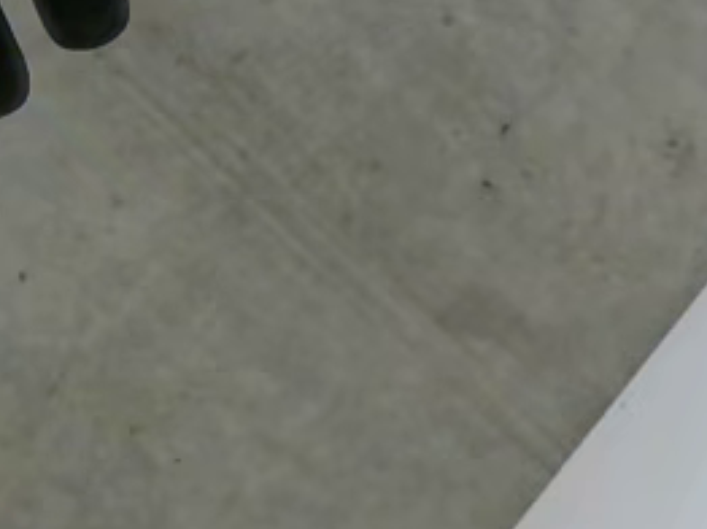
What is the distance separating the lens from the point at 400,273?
2.152ft

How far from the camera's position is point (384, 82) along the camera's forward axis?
0.67 m

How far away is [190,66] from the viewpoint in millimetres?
651

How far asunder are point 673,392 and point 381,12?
0.973 ft

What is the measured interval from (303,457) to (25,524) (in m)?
0.16

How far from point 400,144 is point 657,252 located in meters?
0.18

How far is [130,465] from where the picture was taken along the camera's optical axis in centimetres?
60.6

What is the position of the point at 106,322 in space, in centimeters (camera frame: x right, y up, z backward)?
(-14.2, -3.4, -61.6)

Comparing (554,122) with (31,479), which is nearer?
(31,479)

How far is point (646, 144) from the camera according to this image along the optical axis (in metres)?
0.70

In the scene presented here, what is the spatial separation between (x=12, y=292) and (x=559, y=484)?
34.0cm

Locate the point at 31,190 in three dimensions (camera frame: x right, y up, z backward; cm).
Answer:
(-18.5, 4.2, -62.0)

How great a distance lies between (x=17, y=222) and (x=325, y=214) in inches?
7.04

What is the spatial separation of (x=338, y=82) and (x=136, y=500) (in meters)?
0.28

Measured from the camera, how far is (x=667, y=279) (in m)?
0.69

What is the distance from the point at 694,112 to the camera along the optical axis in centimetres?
71.3

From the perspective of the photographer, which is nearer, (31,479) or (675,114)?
(31,479)

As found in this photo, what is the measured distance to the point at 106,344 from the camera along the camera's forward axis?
0.61 metres

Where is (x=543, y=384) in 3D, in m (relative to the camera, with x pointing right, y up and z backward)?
(0.120, -0.076, -0.662)

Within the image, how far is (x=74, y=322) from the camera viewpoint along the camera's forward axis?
24.13 inches
